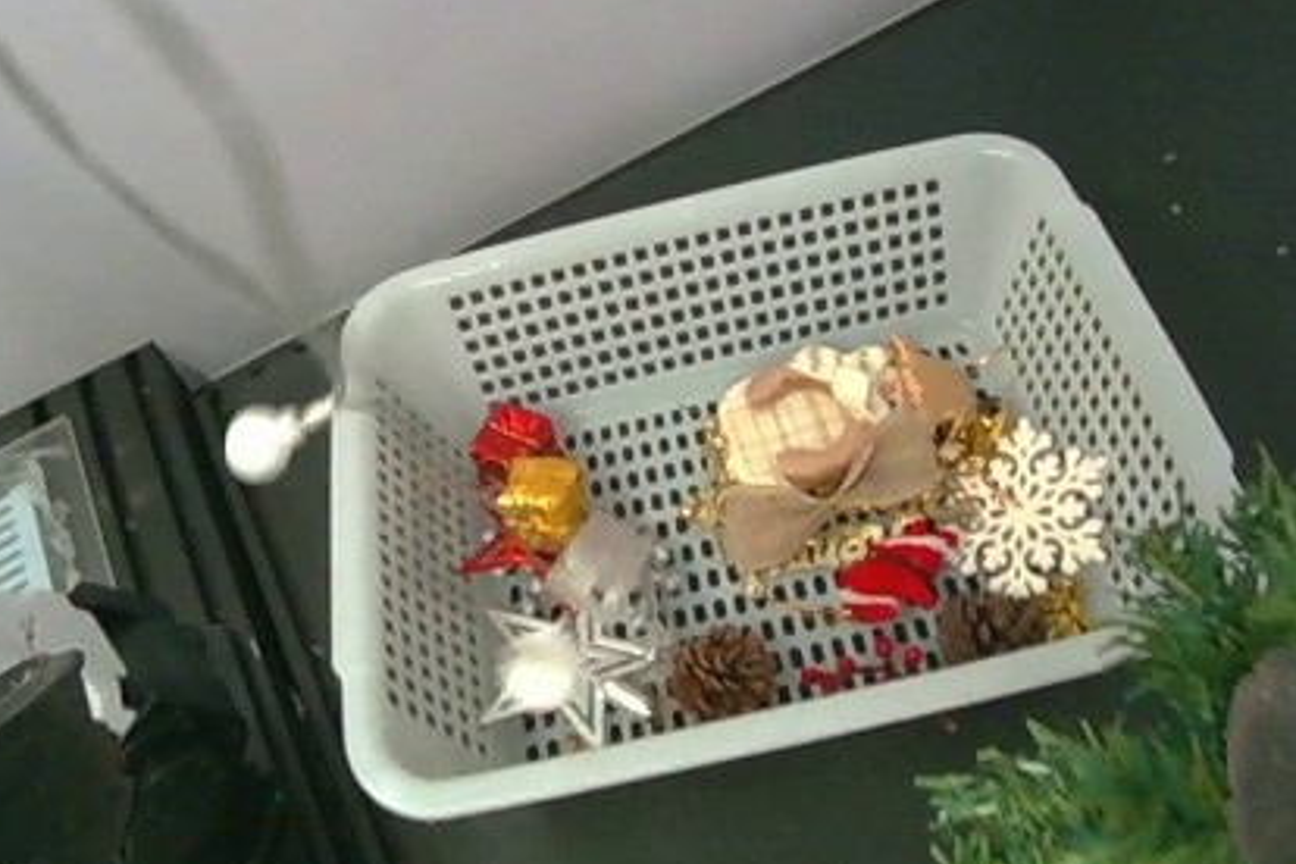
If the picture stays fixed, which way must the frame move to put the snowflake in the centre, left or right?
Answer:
right
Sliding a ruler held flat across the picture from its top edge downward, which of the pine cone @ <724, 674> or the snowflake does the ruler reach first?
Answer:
the snowflake
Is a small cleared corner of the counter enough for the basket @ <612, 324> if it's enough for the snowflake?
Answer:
no
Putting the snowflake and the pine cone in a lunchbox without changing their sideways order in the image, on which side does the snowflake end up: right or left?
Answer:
right
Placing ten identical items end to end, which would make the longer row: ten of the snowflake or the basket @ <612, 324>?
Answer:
the basket
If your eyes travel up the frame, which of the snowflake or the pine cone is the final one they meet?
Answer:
the snowflake
